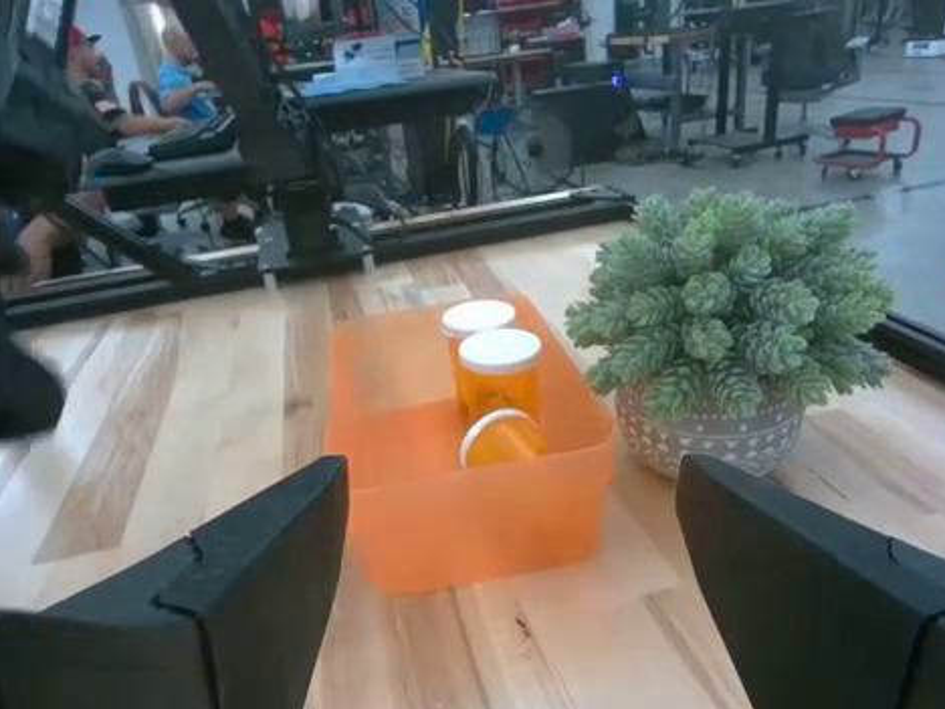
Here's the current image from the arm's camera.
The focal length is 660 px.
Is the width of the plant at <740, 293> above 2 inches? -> yep
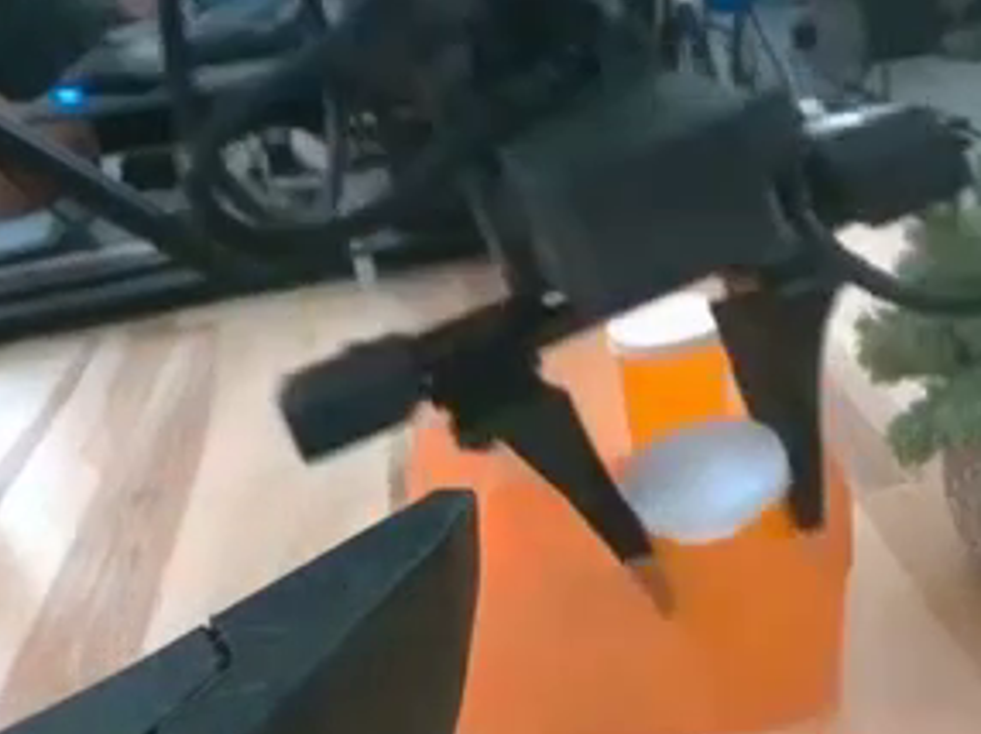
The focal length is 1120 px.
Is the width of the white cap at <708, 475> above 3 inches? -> nope
